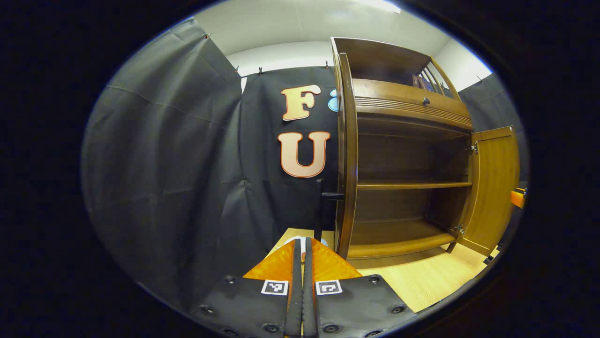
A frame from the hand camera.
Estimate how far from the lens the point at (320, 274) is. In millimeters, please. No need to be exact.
approx. 66mm
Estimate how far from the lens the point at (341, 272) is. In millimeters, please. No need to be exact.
approx. 67mm
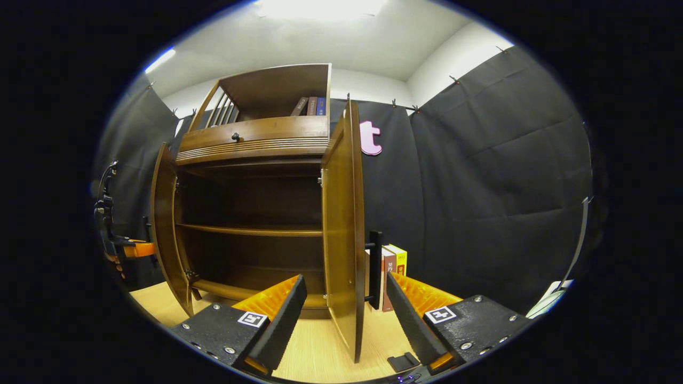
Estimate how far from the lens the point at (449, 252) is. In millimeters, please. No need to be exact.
approx. 823mm
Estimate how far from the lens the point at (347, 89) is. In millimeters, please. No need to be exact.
approx. 1799mm
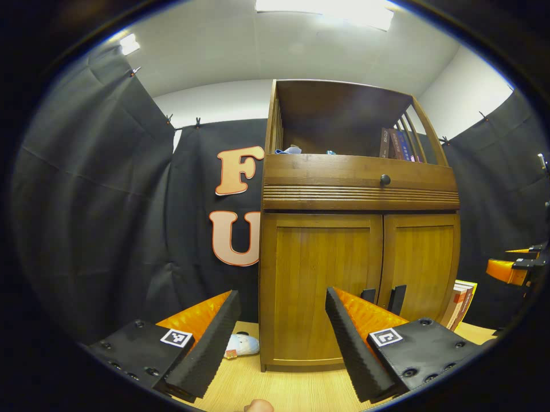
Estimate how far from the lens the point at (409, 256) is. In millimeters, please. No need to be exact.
approx. 319mm
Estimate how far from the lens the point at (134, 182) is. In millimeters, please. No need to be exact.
approx. 651mm
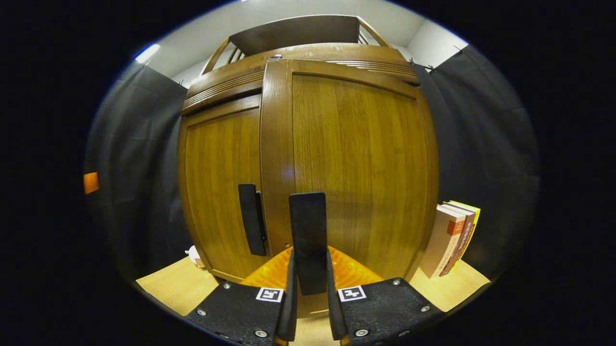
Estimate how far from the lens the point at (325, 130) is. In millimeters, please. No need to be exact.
approx. 172mm
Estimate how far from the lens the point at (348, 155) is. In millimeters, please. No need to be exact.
approx. 184mm
